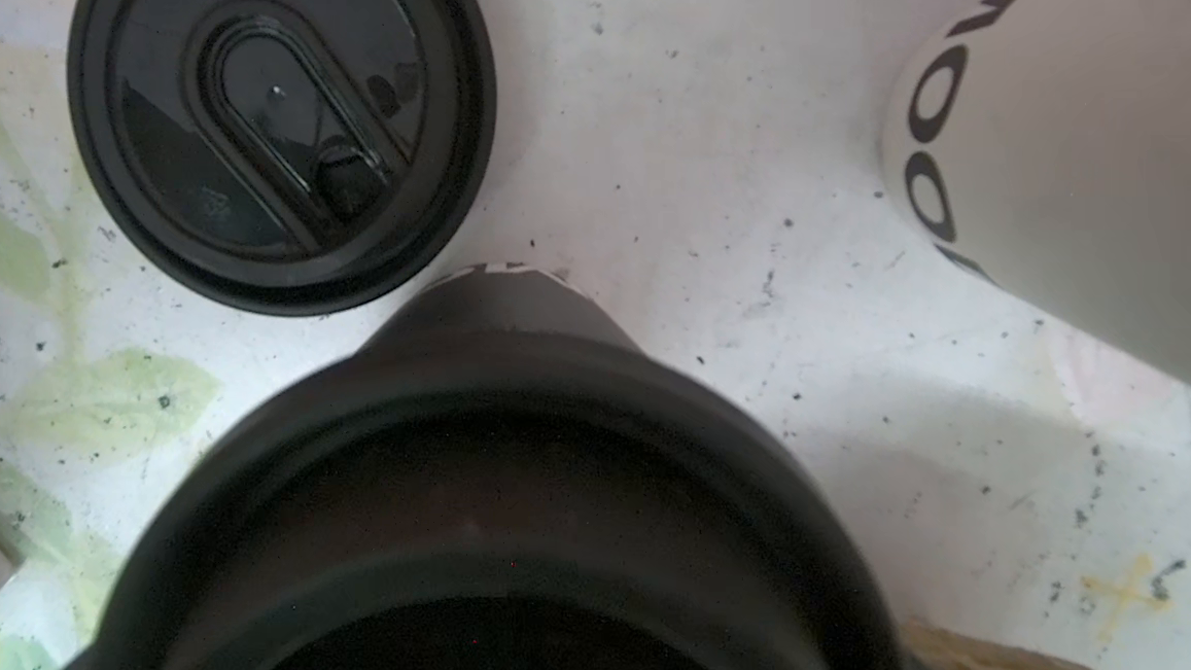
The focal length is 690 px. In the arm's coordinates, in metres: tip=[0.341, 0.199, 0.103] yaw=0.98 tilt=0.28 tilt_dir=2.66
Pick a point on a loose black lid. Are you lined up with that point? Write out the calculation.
Loose black lid: pixel (276, 85)
Going straight down, the gripper lands at: (508, 383)
Offset right in the image ≈ -0.046 m
Offset up in the image ≈ 0.072 m
Image right, in the arm's axes = (cos(yaw), sin(yaw)) = (cos(0.98), sin(0.98)) = (0.557, 0.830)
Image up, in the arm's axes = (-sin(yaw), cos(yaw)) = (-0.830, 0.557)
Move = offset right × image right + offset up × image up = -0.046 × (0.557, 0.830) + 0.072 × (-0.830, 0.557) = (-0.085, 0.002) m
New position = tip + move = (0.341, 0.199) + (-0.085, 0.002) = (0.256, 0.201) m
Length of the move = √((-0.085)² + 0.002²) = 0.085 m
Lined up (within 0.02 m)? 0.085 ≥ 0.02, so no
